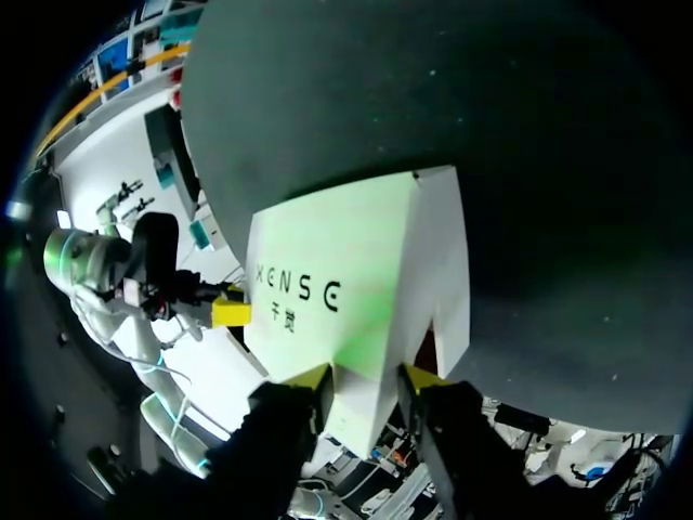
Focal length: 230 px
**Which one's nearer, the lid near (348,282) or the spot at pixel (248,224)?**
The lid near (348,282).

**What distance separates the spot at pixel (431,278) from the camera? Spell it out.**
Four inches.

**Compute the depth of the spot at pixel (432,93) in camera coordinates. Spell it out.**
Three inches.

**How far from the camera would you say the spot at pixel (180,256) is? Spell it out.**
Eighty-five inches.

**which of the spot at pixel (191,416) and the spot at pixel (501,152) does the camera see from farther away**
The spot at pixel (191,416).

